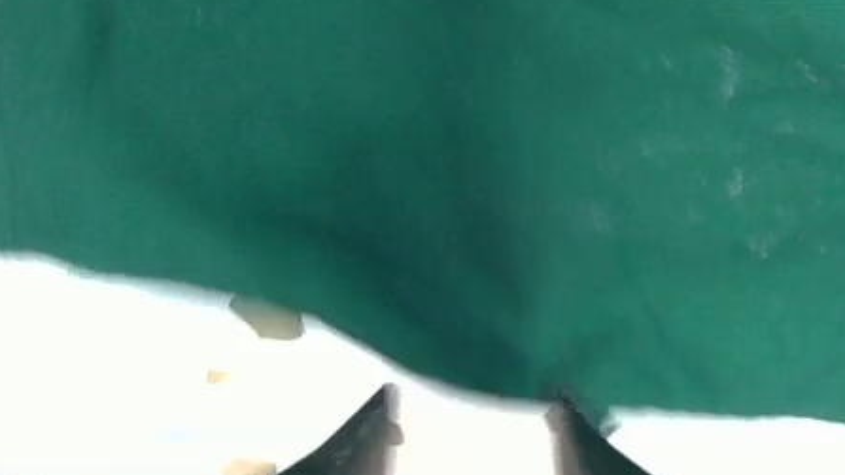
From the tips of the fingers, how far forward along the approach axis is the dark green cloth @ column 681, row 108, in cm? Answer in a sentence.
The approach depth from the fingertips to the dark green cloth @ column 681, row 108 is about 5.1 centimetres.

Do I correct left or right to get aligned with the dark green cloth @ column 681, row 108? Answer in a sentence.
Horizontally, the dark green cloth @ column 681, row 108 is offset from the gripper to the right.

